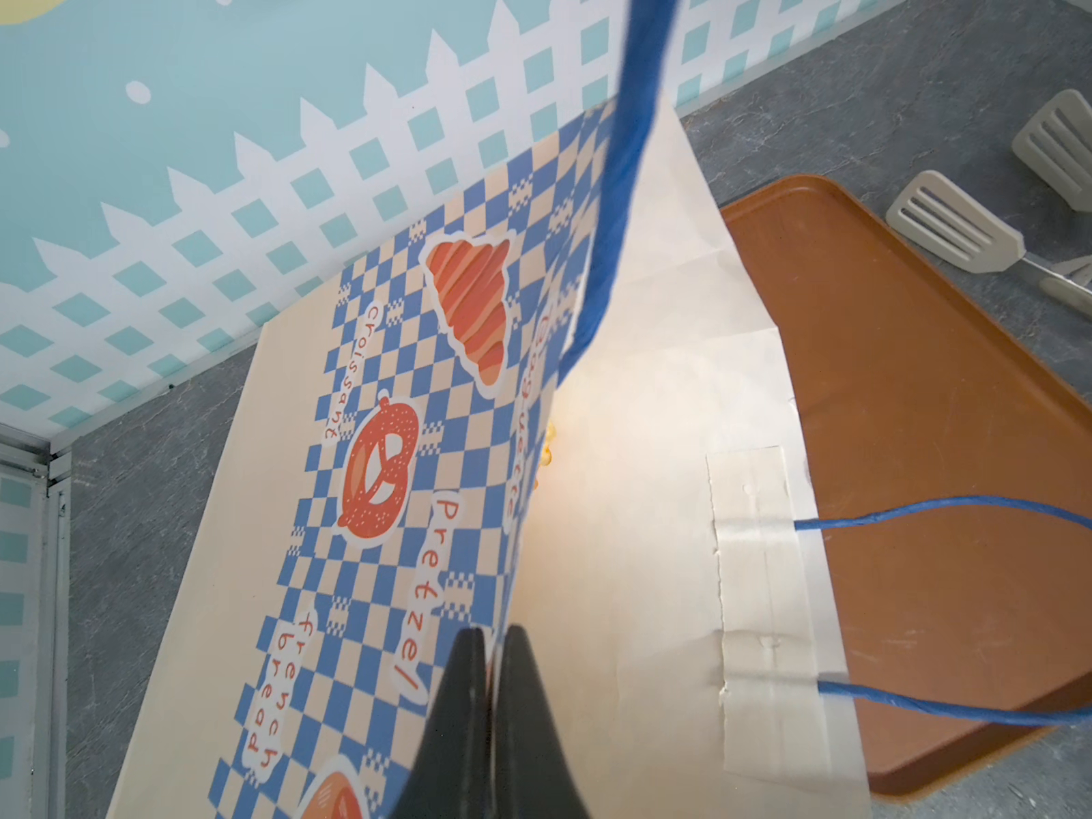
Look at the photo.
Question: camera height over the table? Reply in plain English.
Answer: The lens's height over the table is 361 mm.

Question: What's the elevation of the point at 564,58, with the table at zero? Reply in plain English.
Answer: The point at 564,58 is 86 mm above the table.

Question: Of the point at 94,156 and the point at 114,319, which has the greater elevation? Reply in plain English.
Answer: Of the point at 94,156 and the point at 114,319, the point at 94,156 is higher.

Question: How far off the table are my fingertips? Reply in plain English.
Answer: The tool tip's height over the table is 257 mm.

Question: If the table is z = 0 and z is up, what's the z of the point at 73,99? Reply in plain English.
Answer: The point at 73,99 is 217 mm above the table.

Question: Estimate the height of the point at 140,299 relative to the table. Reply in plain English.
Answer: Measured up from the table, the point at 140,299 is at 71 mm.

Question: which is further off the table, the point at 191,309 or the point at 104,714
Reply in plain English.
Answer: The one that's higher is the point at 191,309.

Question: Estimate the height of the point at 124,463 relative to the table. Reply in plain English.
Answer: Relative to the table, the height of the point at 124,463 is 0 mm.

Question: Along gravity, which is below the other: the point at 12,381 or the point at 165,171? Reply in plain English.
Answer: Of the point at 12,381 and the point at 165,171, the point at 12,381 is lower.

